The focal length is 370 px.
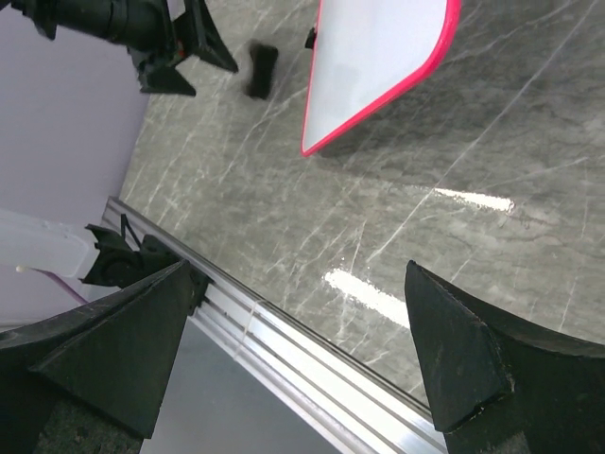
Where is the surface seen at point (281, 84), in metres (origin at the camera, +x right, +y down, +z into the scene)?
(-0.042, -0.206, 0.543)

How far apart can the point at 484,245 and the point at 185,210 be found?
481mm

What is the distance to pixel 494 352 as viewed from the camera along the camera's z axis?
75mm

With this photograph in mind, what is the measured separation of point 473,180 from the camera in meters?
0.365

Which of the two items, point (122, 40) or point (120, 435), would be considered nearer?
point (120, 435)

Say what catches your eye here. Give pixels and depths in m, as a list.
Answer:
- eraser [259,68]: 0.578 m

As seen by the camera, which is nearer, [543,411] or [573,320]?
[543,411]

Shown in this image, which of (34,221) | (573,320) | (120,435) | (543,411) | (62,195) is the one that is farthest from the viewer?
(62,195)

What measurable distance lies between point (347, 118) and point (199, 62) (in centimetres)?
47.5

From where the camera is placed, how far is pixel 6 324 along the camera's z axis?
748 mm

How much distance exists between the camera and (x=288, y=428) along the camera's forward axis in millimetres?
452

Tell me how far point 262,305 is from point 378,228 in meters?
0.197

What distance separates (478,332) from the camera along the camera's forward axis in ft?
0.268

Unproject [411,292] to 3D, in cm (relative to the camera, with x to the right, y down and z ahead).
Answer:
(3.8, 2.5, 13.7)

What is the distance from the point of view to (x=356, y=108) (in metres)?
0.299

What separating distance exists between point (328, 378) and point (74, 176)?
0.652 meters

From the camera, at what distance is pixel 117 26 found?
39.5 cm

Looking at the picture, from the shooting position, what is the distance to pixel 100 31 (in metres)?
0.391
